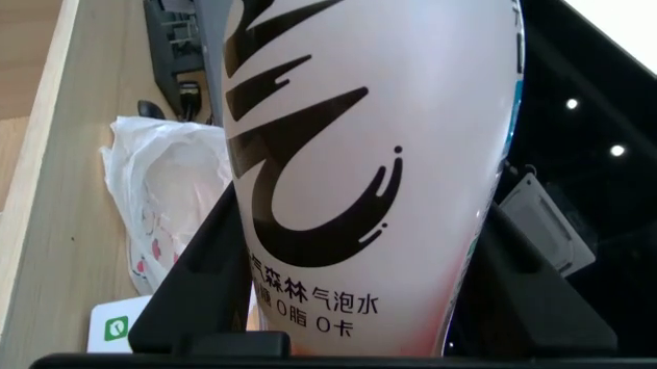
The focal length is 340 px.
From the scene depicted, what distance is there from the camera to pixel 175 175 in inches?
23.91

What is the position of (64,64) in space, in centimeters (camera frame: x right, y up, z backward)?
(-28.2, 12.8, -35.8)

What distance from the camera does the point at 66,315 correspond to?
0.285m

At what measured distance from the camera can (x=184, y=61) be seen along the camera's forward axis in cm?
88.2

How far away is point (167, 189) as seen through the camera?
0.606 metres

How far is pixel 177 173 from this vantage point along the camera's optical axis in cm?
60.7

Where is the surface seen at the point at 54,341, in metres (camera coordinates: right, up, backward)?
(-0.216, -0.124, -0.265)

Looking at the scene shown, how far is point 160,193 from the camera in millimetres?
597

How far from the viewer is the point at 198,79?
0.891 m

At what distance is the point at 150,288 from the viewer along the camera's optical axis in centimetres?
42.1

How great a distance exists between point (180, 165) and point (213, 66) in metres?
0.382

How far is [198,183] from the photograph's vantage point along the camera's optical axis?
24.18 inches

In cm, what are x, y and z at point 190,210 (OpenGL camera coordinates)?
(-25.2, -4.8, -61.7)
